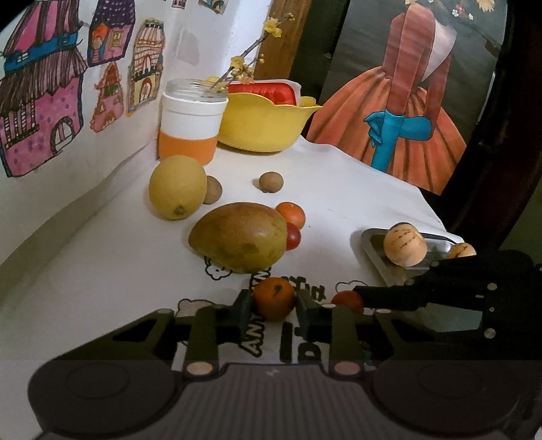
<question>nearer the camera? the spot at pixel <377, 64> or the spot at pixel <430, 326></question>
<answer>The spot at pixel <430, 326></answer>
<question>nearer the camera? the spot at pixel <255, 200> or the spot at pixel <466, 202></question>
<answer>The spot at pixel <255, 200></answer>
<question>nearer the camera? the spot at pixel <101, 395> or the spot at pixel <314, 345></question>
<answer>The spot at pixel <101, 395></answer>
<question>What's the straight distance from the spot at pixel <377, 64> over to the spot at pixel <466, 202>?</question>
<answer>67.1 cm</answer>
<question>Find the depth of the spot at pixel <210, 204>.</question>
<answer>25.7 cm</answer>
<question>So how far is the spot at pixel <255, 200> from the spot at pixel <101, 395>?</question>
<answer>26.0 cm</answer>
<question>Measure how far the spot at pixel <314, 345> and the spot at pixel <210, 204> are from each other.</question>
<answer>17.3 cm</answer>
